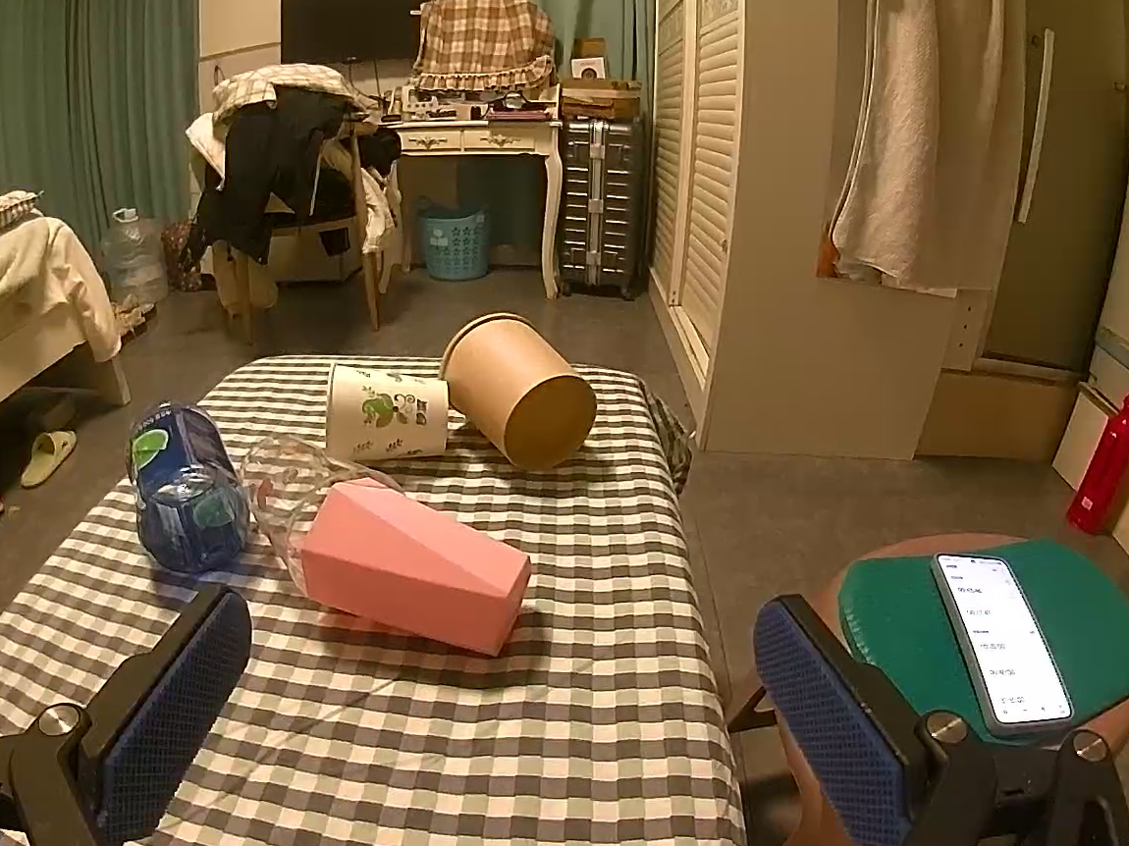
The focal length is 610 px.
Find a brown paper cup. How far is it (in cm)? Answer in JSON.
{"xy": [513, 386], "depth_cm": 38.6}
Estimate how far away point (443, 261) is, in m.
2.592
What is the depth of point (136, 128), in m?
2.715
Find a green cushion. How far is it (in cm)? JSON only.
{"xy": [889, 603], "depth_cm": 34.3}
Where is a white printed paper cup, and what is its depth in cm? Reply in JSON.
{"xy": [377, 412], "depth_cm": 39.2}
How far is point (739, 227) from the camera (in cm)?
113.8
